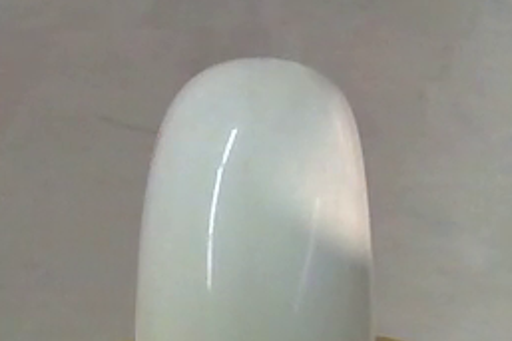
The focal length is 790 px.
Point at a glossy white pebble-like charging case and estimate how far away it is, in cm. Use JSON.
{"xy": [254, 282], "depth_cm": 5.7}
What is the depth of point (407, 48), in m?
0.457
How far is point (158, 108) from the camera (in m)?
0.397
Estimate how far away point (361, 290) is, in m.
0.062
